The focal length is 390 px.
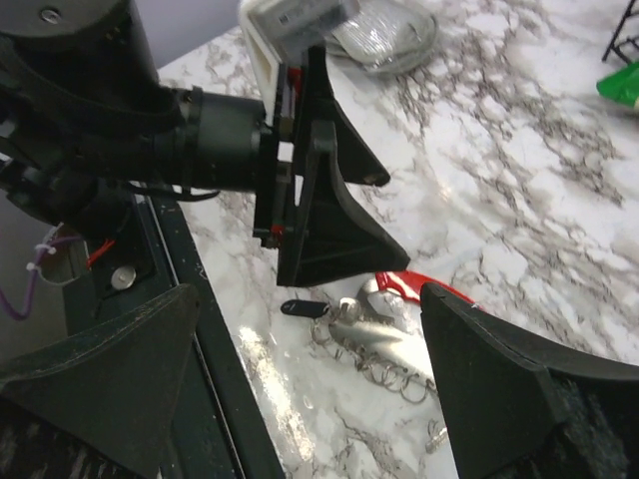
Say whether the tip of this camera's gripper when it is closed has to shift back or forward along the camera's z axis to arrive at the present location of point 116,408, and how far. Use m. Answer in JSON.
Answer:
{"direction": "back", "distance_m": 0.058}

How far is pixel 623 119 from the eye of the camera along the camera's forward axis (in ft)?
1.291

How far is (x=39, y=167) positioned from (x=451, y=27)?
1.639 ft

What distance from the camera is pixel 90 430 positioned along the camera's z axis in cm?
8.1

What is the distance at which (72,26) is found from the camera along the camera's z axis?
0.133 meters

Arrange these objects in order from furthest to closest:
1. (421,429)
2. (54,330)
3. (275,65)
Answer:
(54,330) → (421,429) → (275,65)

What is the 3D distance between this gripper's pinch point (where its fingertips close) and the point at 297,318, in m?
0.233

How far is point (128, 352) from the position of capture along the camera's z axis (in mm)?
97

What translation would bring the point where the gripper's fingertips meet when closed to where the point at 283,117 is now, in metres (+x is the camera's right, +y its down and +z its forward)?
(-0.012, -0.079, 0.037)

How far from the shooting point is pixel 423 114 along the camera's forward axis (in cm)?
45.4

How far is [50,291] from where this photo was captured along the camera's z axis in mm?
456

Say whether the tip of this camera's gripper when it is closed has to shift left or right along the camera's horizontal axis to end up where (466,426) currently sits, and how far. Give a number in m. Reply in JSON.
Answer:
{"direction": "right", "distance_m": 0.044}

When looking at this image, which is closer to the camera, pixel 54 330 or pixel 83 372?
pixel 83 372

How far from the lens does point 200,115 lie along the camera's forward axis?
0.688ft

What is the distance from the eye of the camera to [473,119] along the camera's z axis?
43.5 cm

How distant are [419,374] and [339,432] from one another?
82 millimetres

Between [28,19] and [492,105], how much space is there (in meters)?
0.431

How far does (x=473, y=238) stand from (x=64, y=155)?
33.0 centimetres

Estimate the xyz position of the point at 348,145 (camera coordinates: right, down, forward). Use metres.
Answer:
(0.020, -0.072, 0.291)

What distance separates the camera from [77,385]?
7.7cm

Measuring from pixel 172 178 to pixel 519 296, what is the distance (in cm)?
29.5

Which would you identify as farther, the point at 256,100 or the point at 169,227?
the point at 169,227

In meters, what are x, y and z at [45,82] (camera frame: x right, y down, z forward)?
(-0.106, -0.061, 0.148)

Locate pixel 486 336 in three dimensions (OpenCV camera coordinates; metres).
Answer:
(0.038, 0.022, 0.091)

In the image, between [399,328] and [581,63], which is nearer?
[399,328]

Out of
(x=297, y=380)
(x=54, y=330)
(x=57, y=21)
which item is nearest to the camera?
(x=57, y=21)

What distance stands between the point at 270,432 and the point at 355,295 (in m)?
0.141
